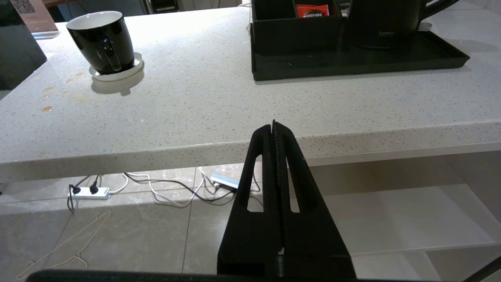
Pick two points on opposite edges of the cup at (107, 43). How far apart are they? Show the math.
Real size ~ 8.5 cm
Endpoints: (82, 54), (129, 35)
Size in the image = sqrt((129 - 82)**2 + (54 - 35)**2) = 51 px
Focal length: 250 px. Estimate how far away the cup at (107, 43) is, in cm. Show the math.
Depth = focal length * real size / size in the image = 250 * 8.5 / 51 = 41.7 cm
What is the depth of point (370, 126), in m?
0.332
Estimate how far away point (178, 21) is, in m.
0.681
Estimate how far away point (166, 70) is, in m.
0.476
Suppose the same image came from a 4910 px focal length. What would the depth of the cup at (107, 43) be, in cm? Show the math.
Depth = focal length * real size / size in the image = 4910 * 8.5 / 51 = 818.3 cm
